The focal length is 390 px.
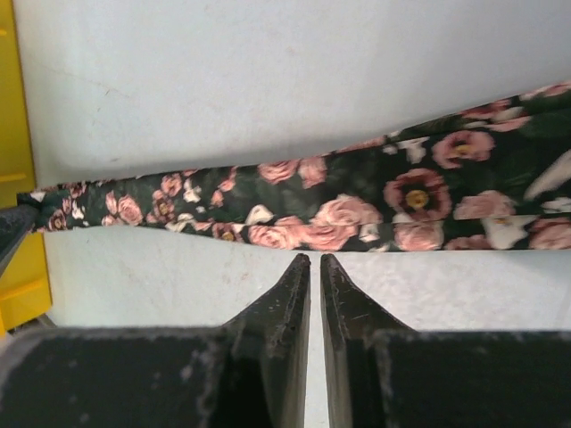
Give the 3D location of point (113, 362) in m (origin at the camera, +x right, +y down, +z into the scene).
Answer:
(-0.014, 0.013, 0.034)

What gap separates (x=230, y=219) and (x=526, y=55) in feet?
0.496

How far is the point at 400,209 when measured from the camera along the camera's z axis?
0.477 ft

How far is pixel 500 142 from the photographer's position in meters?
0.118

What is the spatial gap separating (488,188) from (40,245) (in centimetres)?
44.2

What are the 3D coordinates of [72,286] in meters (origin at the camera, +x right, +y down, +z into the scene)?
(-0.217, 0.075, 0.409)

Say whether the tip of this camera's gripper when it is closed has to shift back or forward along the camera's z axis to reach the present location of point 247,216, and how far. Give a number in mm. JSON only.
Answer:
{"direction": "forward", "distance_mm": 51}

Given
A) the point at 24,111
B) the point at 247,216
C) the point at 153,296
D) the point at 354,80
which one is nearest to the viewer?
the point at 354,80

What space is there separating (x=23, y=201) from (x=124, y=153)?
0.385ft

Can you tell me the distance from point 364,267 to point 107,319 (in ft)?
0.972

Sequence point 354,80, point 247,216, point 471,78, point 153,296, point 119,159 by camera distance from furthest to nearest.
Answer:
1. point 153,296
2. point 119,159
3. point 247,216
4. point 354,80
5. point 471,78

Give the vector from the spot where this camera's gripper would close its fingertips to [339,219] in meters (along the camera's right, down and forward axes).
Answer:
(0.012, -0.016, 0.015)

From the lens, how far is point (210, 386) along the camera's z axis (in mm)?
32

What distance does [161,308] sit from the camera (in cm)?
30.7

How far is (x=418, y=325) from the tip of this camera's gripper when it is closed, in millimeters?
61

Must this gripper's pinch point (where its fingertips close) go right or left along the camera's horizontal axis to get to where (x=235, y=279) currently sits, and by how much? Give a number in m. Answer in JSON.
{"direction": "left", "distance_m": 0.042}

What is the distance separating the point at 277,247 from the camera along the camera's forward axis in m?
0.198

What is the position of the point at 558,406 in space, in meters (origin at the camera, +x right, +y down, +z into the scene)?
(0.021, 0.015, 0.028)

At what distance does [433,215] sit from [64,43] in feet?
0.966

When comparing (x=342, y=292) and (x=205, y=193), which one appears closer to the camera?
(x=342, y=292)

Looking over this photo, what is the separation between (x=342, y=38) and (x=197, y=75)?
9.3cm

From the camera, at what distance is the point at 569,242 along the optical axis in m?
0.116

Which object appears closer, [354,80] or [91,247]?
[354,80]

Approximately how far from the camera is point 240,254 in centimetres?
23.1

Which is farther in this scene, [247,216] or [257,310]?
[247,216]

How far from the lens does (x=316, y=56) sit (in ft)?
0.543

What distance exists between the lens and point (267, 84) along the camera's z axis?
0.186 meters
